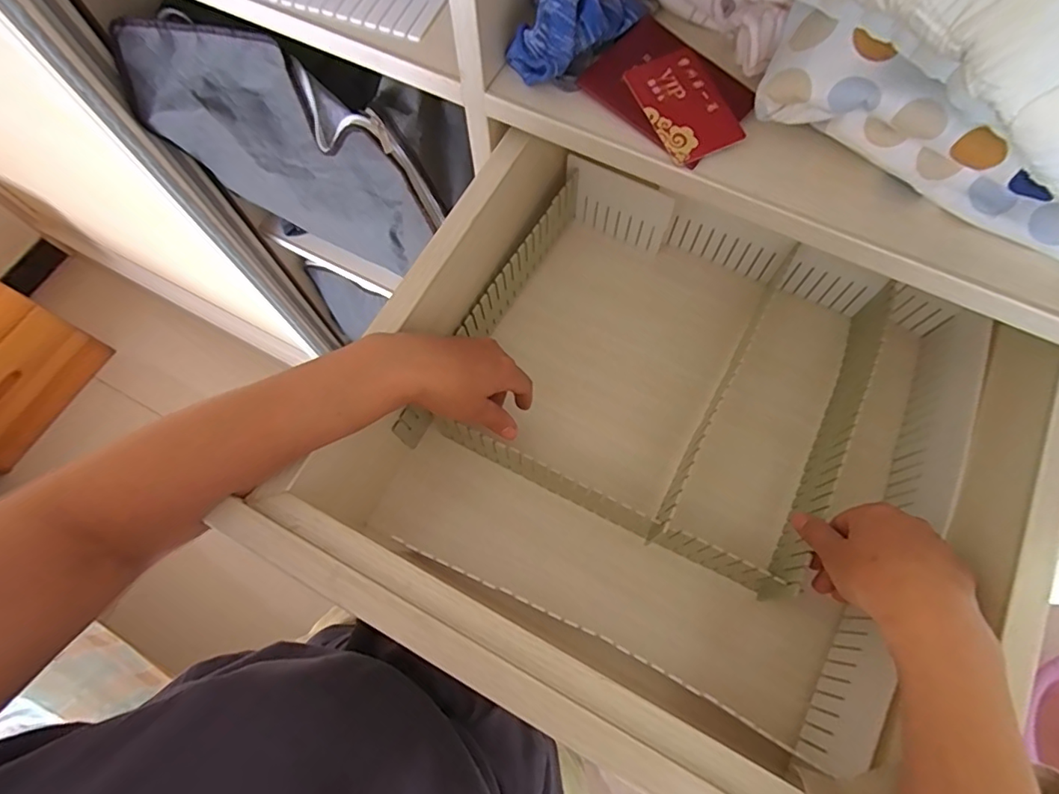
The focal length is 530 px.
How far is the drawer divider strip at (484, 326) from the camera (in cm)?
51.8
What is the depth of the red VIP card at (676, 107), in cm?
37.8
